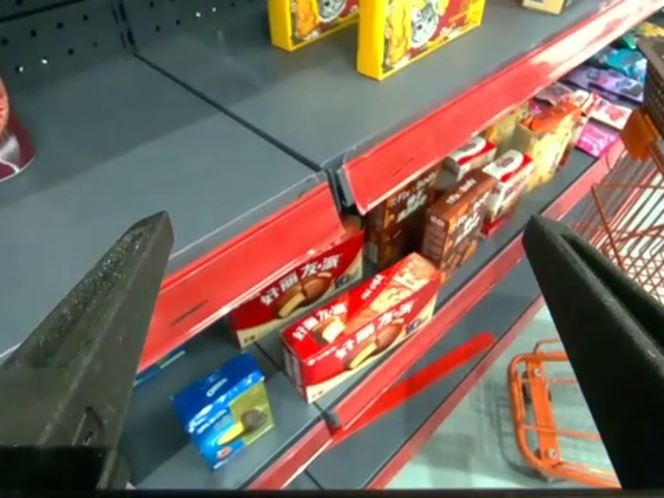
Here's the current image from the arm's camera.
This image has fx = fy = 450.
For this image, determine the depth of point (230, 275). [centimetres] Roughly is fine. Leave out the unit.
27
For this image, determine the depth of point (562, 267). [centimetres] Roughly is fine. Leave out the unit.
11
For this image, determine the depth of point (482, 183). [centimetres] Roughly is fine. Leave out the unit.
68
